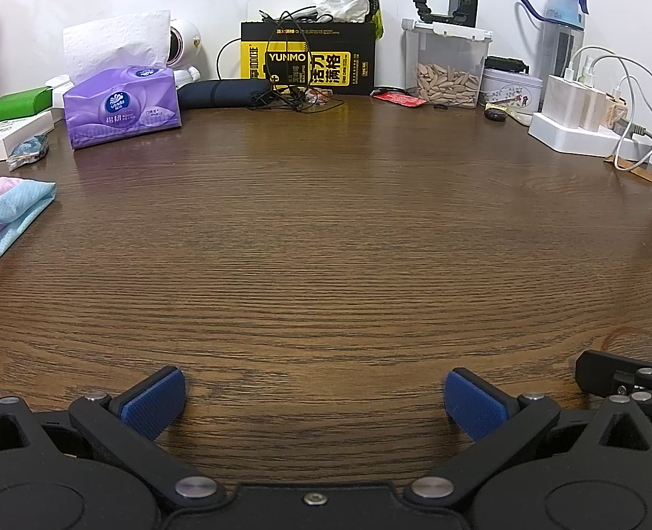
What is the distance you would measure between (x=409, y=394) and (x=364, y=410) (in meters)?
0.020

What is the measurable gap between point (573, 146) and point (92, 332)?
0.509m

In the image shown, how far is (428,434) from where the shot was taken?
138 millimetres

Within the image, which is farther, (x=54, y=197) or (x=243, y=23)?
(x=243, y=23)

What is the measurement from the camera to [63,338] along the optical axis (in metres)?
0.168

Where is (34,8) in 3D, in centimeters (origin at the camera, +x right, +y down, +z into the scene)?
(-54.4, -48.9, 48.9)

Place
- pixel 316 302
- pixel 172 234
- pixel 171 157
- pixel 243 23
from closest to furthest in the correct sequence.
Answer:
pixel 316 302
pixel 172 234
pixel 171 157
pixel 243 23

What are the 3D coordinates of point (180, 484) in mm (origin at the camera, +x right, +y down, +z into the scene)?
(-25, 37, 58)

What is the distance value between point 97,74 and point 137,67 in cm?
5.0

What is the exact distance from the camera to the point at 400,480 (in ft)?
0.406

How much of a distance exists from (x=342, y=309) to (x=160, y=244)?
12.4 cm

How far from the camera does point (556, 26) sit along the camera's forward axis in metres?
0.480

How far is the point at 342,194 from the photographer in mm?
291

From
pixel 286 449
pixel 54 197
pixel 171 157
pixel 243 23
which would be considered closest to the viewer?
pixel 286 449

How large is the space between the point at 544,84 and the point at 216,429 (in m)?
0.676

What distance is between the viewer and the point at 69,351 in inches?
6.38

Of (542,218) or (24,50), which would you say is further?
(24,50)

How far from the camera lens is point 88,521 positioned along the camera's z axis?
0.043m

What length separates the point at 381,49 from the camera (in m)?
0.574

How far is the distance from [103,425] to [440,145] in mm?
392

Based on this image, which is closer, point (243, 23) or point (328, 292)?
point (328, 292)

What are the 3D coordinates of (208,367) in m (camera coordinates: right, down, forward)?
(-0.049, 0.043, 0.162)

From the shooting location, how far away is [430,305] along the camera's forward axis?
19.7 cm
